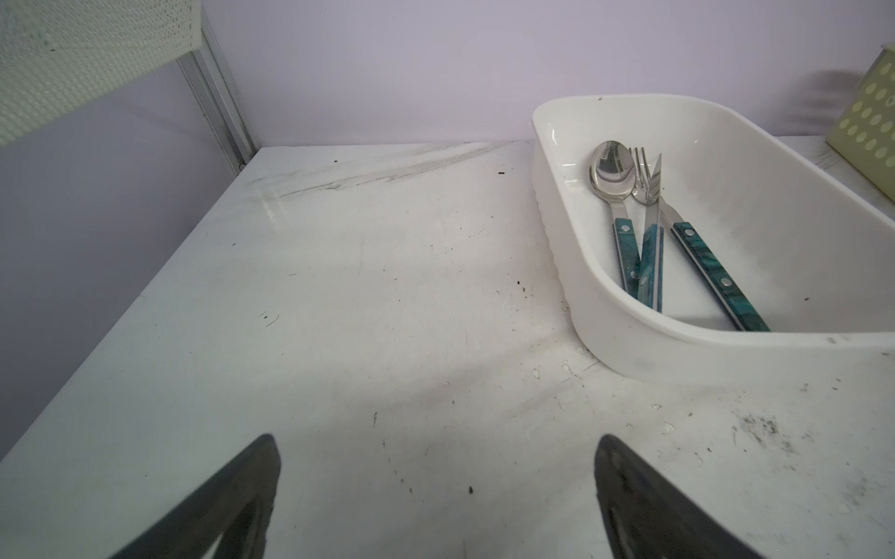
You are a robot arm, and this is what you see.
Q: Would a gripper entering from the right border of the photo reach the slim dark teal handle at (x=744, y=315) sooner than one entering from the left border?
A: Yes.
Q: To centre the slim dark teal handle at (x=744, y=315) in the next shot, should the wrist yaw left or right?
A: Right.
Q: If this photo were flipped horizontally, which side would the white tray at (x=803, y=243) be on, right or left?
A: Left.
Q: If I add a logo on one half, which half keeps it off the part of the white tray at (x=803, y=243), right or left?
A: Left.
Q: Which way does the spoon at (x=610, y=160) travel if it's shoved inward, toward the photo's middle, right or left?
A: Left.
